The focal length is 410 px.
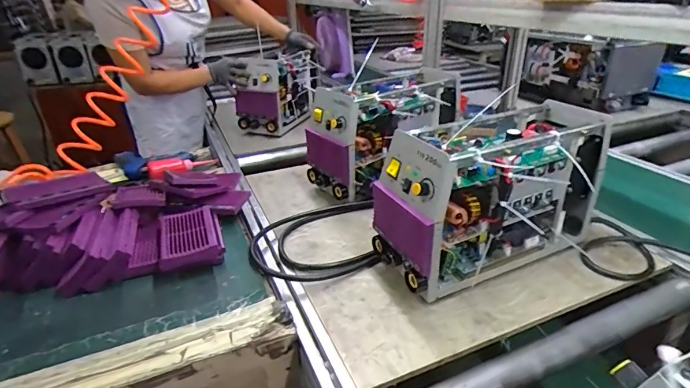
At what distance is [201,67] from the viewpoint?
1.32m

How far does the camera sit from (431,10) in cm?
128.8

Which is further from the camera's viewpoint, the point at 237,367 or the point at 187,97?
the point at 187,97

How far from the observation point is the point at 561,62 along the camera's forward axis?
1591 mm

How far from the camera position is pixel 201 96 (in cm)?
136.2

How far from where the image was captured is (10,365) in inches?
20.94

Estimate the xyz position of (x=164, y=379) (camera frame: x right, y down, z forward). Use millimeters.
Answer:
(-231, 238, 521)

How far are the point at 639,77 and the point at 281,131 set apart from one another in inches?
49.43

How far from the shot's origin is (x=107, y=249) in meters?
0.64

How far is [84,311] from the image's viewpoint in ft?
2.04

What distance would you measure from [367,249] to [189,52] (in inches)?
35.90

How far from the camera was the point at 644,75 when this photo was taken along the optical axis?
1.44 meters

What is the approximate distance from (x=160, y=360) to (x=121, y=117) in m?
0.94

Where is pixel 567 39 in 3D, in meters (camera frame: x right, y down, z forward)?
(0.864, -0.599, 1.580)

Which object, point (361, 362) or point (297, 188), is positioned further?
point (297, 188)

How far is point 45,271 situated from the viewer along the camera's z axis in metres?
0.66

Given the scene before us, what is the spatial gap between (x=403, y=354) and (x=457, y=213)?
21.0cm

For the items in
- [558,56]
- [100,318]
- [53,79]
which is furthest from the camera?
[53,79]

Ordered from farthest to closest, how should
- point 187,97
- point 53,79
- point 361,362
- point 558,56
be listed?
point 53,79, point 558,56, point 187,97, point 361,362

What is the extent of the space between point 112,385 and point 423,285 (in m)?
0.43

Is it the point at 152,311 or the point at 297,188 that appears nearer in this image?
the point at 152,311

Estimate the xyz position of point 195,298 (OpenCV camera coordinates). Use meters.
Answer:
(-0.231, 0.162, 0.629)

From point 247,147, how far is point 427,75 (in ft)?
1.97
